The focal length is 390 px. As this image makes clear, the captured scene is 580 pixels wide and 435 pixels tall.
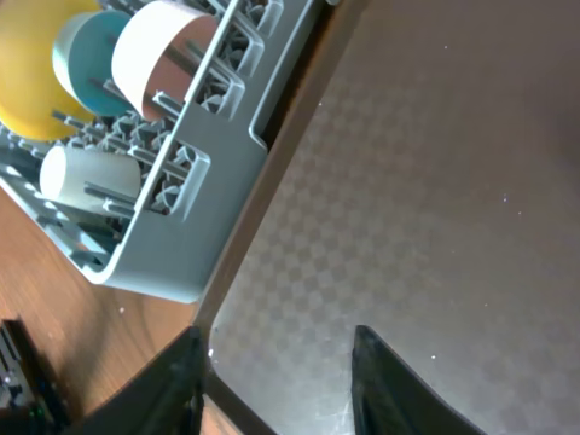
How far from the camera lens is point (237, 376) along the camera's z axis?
0.32 meters

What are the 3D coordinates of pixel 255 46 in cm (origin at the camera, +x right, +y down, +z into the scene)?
(-3.0, -14.6, 33.2)

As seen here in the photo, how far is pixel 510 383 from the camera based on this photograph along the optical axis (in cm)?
22.3

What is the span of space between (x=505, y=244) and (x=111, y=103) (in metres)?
0.43

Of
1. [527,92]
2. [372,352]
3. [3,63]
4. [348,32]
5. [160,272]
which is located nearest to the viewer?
[372,352]

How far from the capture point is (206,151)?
324mm

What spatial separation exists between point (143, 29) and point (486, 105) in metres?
0.28

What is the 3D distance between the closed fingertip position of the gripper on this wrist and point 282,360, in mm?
224

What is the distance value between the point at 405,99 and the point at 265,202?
14.5 cm

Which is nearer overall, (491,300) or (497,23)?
(491,300)

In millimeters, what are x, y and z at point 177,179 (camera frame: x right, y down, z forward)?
(-95, -32, 324)

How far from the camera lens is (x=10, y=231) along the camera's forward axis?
2.181 ft

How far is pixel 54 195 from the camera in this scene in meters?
0.39

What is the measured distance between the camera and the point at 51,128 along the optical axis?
1.452ft

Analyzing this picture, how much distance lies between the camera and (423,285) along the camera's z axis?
0.862ft

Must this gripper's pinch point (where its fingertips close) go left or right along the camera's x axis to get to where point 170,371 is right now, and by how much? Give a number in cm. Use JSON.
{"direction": "left", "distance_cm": 1.7}

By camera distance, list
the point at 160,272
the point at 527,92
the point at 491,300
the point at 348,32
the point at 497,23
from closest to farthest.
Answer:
the point at 491,300 < the point at 527,92 < the point at 497,23 < the point at 160,272 < the point at 348,32

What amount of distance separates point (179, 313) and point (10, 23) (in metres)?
0.35

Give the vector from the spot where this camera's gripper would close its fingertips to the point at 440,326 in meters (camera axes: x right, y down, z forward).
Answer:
(0.099, 0.035, 0.156)

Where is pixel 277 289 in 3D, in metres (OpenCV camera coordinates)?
(-0.011, 0.059, 0.324)

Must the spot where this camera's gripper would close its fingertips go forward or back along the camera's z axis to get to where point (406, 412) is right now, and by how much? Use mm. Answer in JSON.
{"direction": "back", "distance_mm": 36}

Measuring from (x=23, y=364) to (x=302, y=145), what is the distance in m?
0.45

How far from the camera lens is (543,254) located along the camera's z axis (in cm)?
23.1

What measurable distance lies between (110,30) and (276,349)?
1.235ft

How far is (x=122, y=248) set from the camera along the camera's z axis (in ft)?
0.98

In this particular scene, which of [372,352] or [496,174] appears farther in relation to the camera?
[496,174]
